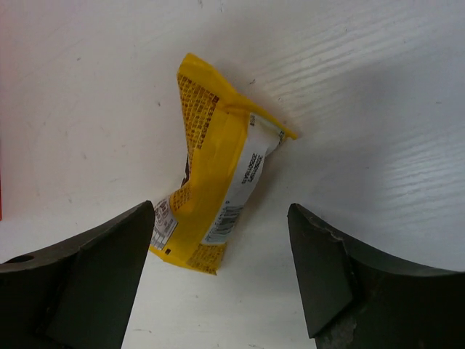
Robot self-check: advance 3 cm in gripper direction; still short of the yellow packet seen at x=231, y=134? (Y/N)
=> N
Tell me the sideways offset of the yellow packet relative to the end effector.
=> The lateral offset of the yellow packet from the gripper fingertips is 0.6 cm right.
